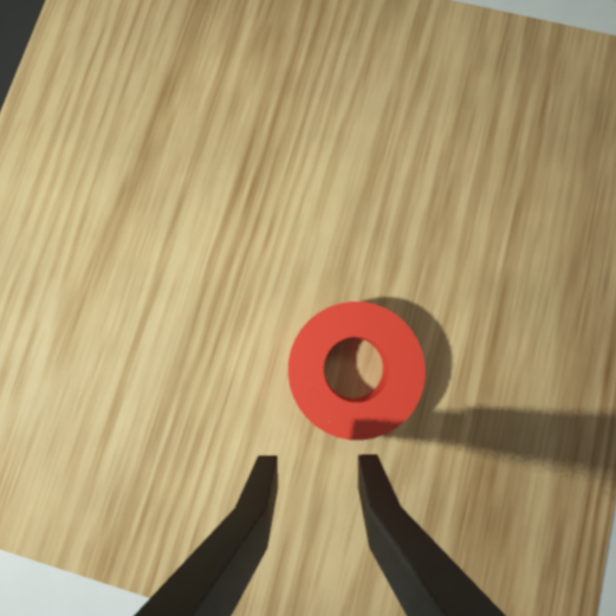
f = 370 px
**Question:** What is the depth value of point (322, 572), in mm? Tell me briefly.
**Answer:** From the viewpoint of this photo, point (322, 572) is 188 millimetres away.

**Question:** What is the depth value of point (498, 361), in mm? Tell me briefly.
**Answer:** From the viewpoint of this photo, point (498, 361) is 195 millimetres away.

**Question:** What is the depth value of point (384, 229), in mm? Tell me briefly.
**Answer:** From the viewpoint of this photo, point (384, 229) is 206 millimetres away.

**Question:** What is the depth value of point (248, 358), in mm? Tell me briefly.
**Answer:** From the viewpoint of this photo, point (248, 358) is 202 millimetres away.

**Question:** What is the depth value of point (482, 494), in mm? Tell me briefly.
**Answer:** From the viewpoint of this photo, point (482, 494) is 188 millimetres away.

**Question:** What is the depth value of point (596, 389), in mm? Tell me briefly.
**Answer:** From the viewpoint of this photo, point (596, 389) is 192 millimetres away.

